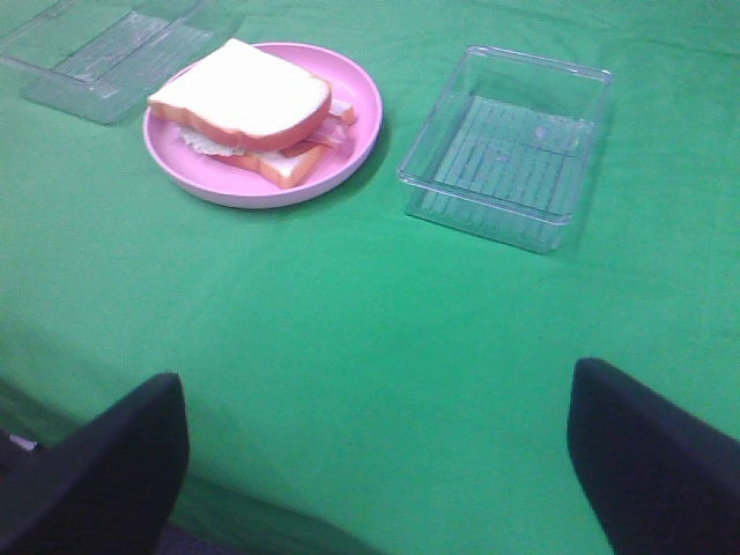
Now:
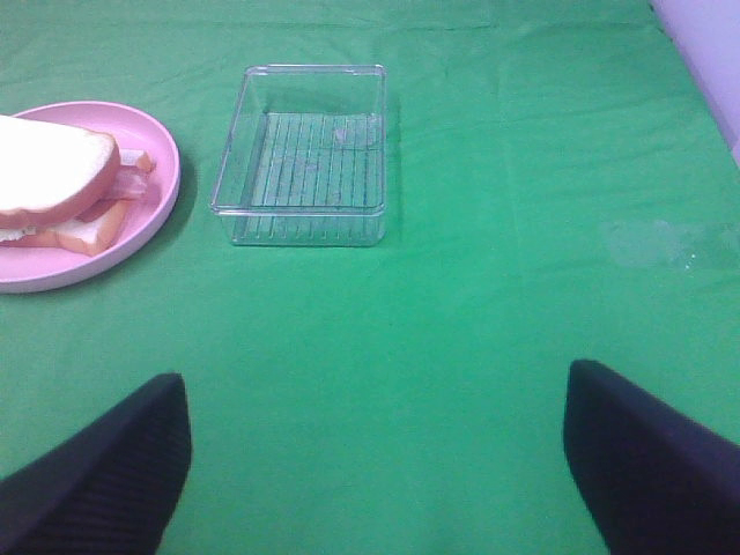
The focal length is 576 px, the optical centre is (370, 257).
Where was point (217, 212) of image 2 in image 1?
[402, 178]
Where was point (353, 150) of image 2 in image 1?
[549, 152]
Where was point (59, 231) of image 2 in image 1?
[262, 159]
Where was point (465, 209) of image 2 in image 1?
[655, 245]
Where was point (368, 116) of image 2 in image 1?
[576, 120]
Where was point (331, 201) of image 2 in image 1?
[512, 197]
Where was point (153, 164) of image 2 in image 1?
[355, 119]
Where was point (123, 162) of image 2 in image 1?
[331, 110]
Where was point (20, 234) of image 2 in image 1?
[230, 152]
